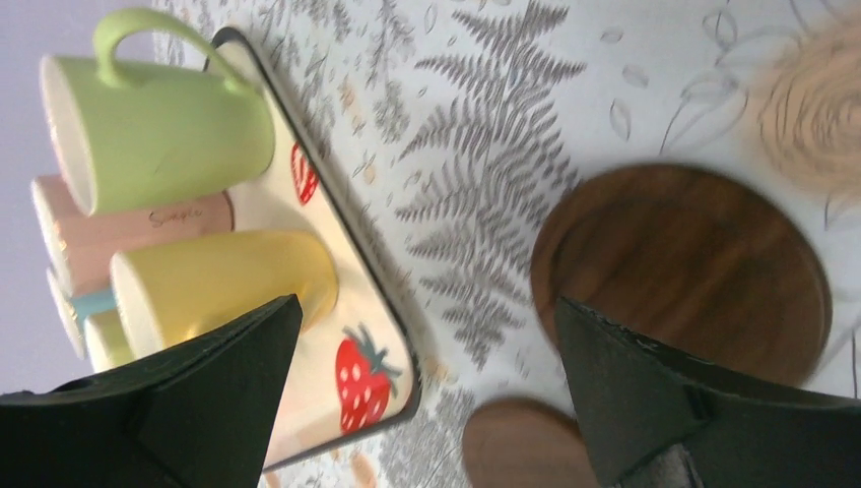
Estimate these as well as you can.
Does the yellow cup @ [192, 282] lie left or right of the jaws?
Left.

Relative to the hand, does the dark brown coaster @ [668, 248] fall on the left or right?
Easy: right.

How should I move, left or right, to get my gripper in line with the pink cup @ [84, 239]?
I'm going with left.

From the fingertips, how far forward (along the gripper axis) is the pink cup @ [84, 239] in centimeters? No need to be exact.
Roughly 9 cm.

